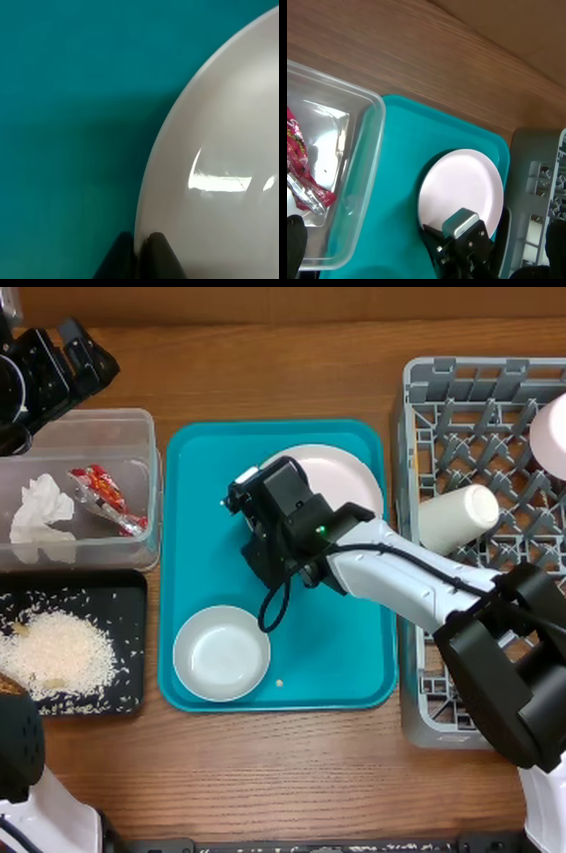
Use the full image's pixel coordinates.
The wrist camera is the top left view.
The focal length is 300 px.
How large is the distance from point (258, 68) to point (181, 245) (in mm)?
71

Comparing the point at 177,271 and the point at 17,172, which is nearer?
the point at 177,271

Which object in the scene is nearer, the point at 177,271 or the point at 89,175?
the point at 177,271

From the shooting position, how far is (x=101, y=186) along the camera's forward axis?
0.363ft

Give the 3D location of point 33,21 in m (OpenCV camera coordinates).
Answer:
(-0.041, -0.045, 0.116)

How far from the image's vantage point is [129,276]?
0.226ft

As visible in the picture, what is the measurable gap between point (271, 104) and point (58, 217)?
0.089m

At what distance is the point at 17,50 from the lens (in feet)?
0.380

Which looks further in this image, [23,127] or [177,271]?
[23,127]

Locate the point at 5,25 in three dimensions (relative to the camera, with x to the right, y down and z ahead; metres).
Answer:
(-0.052, -0.044, 0.117)

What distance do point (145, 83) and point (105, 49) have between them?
20 mm

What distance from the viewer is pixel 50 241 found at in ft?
0.360

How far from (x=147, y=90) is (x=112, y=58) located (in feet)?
0.059

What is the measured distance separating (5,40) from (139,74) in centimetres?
5.3

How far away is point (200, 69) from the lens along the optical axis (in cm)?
11.0

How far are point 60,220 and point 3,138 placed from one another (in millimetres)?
37

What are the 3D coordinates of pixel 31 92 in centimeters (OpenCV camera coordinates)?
(-4.1, -1.8, 11.5)

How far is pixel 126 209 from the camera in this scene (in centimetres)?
11.0

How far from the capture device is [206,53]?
4.47 inches

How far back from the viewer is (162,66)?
0.114m

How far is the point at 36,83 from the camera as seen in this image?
115 mm
